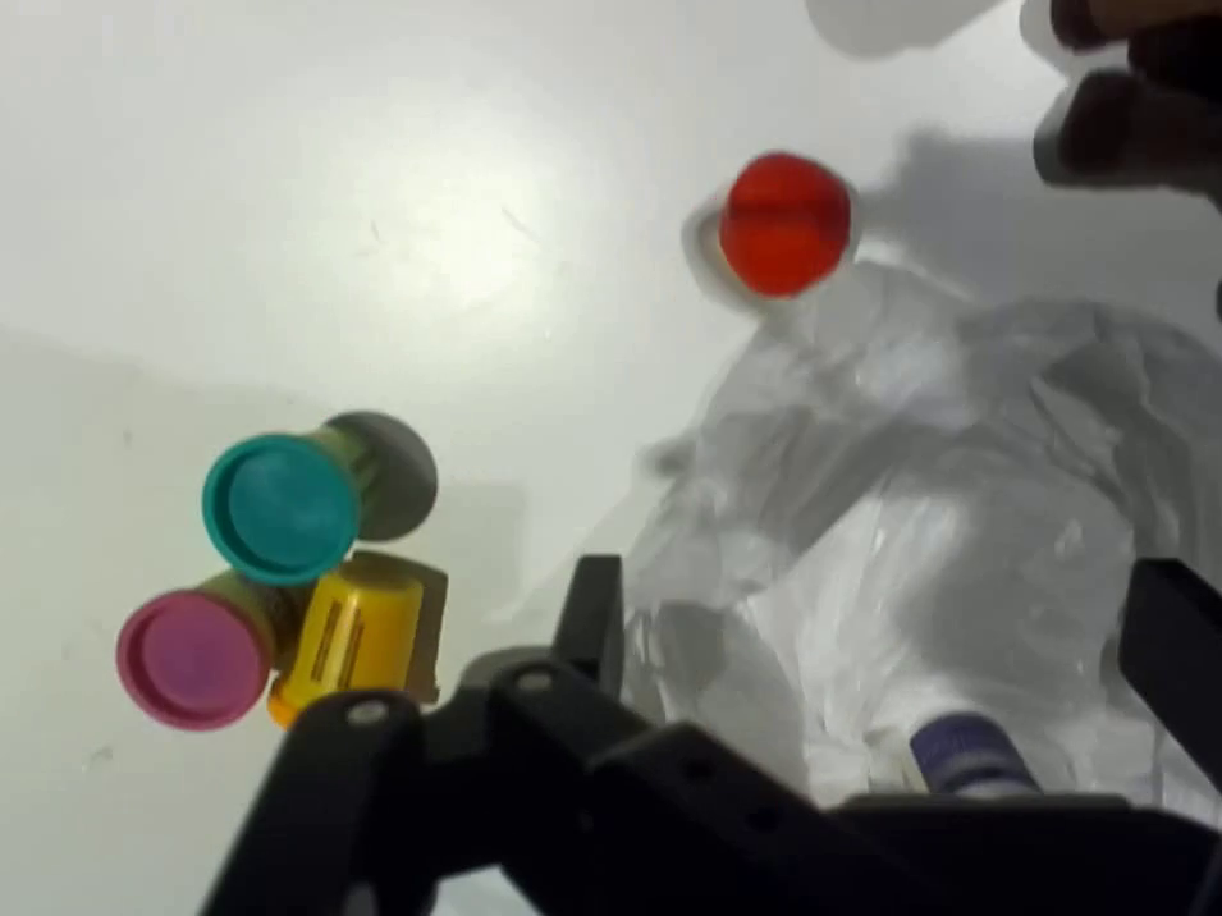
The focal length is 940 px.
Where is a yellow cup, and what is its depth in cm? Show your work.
Pixel: (353, 636)
Edge pixels: (303, 630), (408, 675)
Span in pixels = √((408 - 303)² + (675 - 630)²) = 114 px
Real span ≈ 4.1 cm
Distance from the camera = focal length · real span / span in pixels = 940 · 4.1 / 114 = 33.8 cm
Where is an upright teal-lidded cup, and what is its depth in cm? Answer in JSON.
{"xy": [285, 507], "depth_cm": 31.8}
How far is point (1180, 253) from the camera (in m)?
0.34
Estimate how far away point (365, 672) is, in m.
0.34
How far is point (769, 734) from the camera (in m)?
0.38
